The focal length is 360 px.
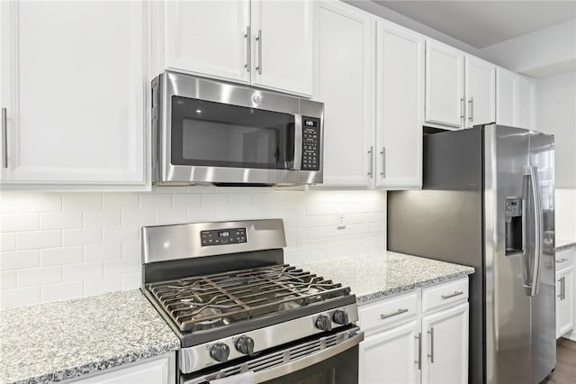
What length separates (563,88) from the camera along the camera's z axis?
10.8 feet

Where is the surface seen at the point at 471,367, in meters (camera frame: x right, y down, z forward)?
(1.10, 1.05, 2.18)

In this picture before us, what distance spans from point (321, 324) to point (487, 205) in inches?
50.8

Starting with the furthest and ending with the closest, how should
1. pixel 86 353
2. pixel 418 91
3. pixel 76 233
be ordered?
1. pixel 418 91
2. pixel 76 233
3. pixel 86 353

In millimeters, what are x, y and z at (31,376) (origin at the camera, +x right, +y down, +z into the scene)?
(-666, 479, 941)

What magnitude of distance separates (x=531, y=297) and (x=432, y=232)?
0.70 meters

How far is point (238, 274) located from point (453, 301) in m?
1.24

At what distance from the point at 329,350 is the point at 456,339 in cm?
108

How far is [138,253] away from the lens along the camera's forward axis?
1694 mm

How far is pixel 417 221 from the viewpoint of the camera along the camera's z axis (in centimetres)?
248

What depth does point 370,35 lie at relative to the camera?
215 centimetres

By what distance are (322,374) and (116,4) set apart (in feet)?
5.32

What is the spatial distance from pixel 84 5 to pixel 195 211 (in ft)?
3.21

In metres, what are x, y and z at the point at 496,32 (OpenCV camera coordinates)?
(1.82, -1.40, 3.17)

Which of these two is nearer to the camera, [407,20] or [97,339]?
[97,339]

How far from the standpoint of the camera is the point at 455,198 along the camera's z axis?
7.38ft

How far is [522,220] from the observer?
2.23 meters

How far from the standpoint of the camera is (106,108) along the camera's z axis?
53.1 inches

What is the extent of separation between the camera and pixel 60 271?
4.99 feet

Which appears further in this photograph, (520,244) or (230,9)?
(520,244)

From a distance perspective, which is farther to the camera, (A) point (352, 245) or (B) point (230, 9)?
(A) point (352, 245)

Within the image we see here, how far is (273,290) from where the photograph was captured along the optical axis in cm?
157

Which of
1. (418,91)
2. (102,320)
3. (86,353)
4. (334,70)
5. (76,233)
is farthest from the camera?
(418,91)
